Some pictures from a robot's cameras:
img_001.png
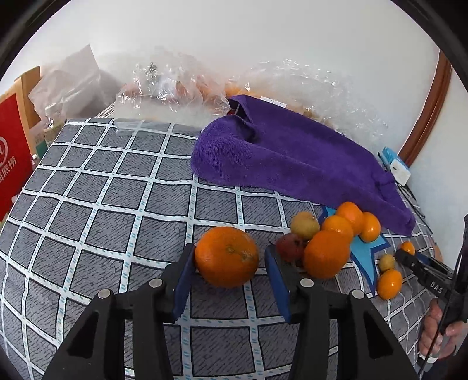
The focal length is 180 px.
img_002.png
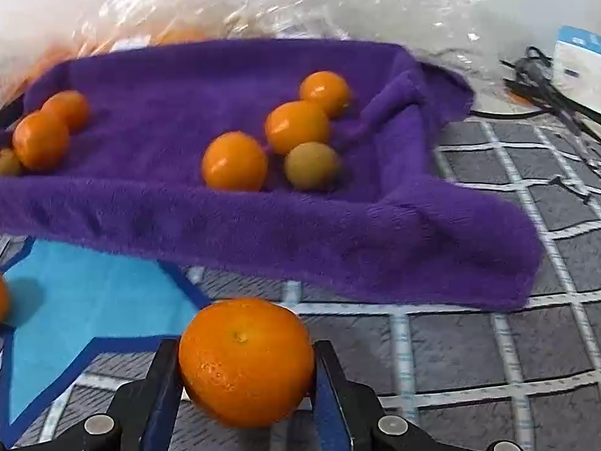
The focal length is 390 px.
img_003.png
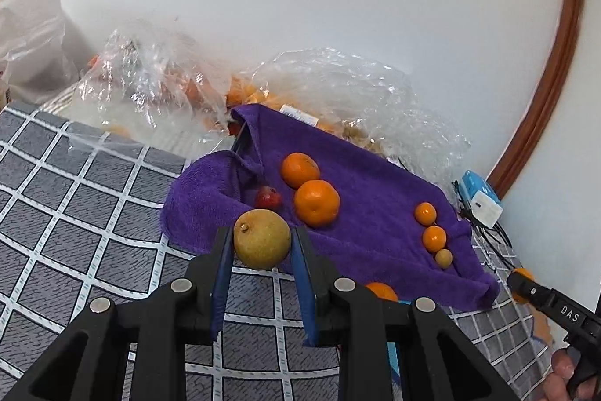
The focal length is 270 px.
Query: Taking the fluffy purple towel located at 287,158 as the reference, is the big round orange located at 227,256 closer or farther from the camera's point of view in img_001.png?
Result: Closer
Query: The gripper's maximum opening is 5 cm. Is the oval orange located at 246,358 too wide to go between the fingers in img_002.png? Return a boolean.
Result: False
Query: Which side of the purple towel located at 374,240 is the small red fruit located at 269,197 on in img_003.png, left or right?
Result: Left
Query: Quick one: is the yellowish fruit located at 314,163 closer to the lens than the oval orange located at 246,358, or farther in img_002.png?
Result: Farther
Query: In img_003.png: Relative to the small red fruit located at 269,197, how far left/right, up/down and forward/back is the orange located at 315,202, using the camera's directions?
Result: 4.0 cm to the right, then 0.4 cm down, then 0.0 cm forward
